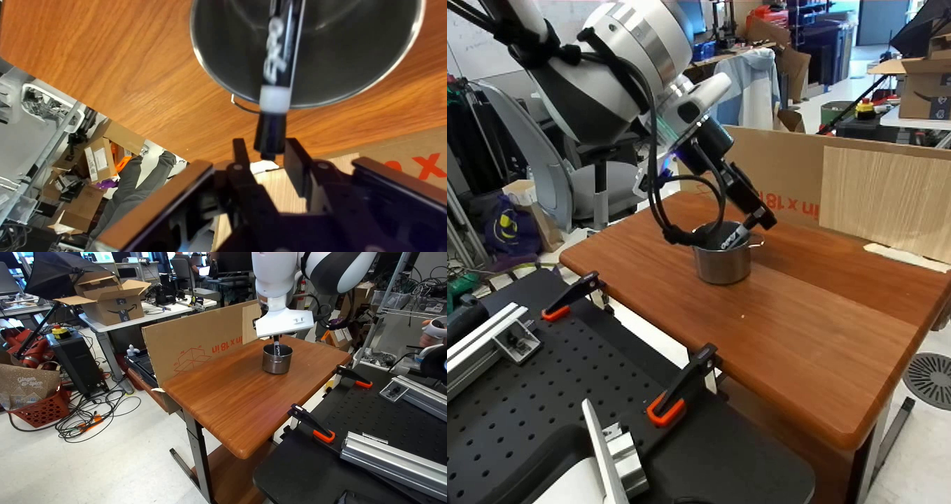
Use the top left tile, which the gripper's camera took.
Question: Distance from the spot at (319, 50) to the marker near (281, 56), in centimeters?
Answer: About 3.8 centimeters

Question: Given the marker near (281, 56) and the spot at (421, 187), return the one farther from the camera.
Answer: The marker near (281, 56)

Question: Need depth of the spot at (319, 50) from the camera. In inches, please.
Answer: About 6.2 inches

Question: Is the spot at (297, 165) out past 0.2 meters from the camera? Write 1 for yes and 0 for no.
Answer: 0

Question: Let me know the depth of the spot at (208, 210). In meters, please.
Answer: About 0.102 meters

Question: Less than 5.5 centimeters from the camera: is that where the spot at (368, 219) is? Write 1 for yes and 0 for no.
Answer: 0

